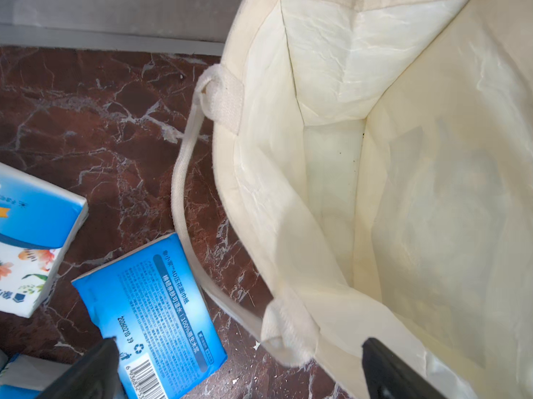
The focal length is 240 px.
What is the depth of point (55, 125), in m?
0.25
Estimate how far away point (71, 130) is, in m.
0.26
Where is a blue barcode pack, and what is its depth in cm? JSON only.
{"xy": [141, 297], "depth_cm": 20.8}
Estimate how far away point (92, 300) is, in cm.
19.4
